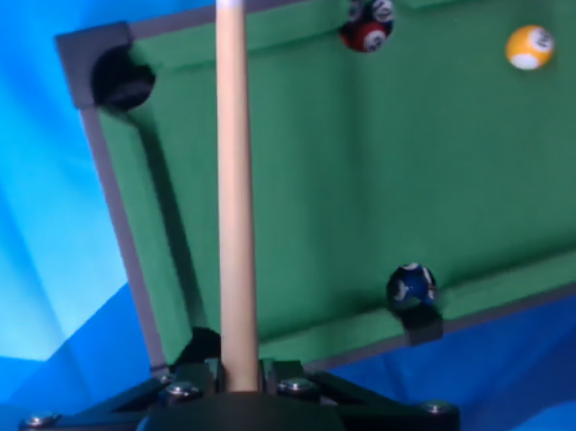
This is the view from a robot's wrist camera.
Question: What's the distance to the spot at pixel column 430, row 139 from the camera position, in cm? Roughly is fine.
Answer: 39 centimeters.

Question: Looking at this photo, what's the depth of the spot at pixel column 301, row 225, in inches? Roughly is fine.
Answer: 15 inches.

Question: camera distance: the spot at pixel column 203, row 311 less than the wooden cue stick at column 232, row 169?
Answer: Nope.

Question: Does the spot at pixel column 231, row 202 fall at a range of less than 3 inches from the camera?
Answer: Nope.

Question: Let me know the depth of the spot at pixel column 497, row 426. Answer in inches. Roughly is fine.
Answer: 20 inches.

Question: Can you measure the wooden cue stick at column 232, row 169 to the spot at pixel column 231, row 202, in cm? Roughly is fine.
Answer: 1 centimeter.

